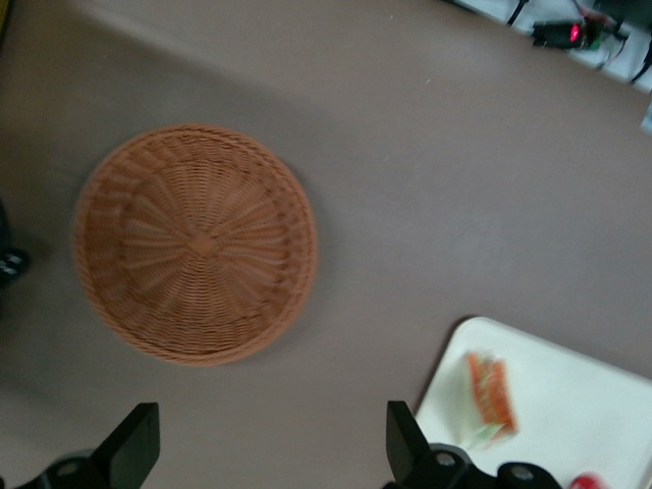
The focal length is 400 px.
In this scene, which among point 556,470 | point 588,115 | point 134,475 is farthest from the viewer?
point 556,470

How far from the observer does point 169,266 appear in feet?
1.667

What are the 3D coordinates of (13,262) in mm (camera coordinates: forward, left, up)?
(481, 385, -15)

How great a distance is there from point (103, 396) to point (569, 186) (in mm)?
701

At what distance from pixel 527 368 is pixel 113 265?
22.62 inches

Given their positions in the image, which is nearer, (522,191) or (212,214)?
(212,214)

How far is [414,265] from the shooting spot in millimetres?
539

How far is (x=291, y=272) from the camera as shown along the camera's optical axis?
505mm

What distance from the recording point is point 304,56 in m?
0.503

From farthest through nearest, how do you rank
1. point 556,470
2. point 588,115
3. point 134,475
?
point 556,470 > point 588,115 > point 134,475

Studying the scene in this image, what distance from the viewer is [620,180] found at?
1.772ft

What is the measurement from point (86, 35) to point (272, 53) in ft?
0.753

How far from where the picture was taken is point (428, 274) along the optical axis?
1.775 ft

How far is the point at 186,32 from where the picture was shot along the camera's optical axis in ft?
1.615

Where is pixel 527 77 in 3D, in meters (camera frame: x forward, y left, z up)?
(0.520, -0.263, 0.228)

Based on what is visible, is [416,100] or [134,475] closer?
[134,475]

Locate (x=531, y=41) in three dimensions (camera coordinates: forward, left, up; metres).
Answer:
(0.516, -0.266, 0.274)

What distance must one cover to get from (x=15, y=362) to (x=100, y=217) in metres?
0.242

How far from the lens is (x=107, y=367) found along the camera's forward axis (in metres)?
0.534

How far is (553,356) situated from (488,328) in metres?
0.106

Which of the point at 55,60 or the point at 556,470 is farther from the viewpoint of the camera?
the point at 556,470

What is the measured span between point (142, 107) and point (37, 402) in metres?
0.422

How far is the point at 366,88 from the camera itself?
51.1cm
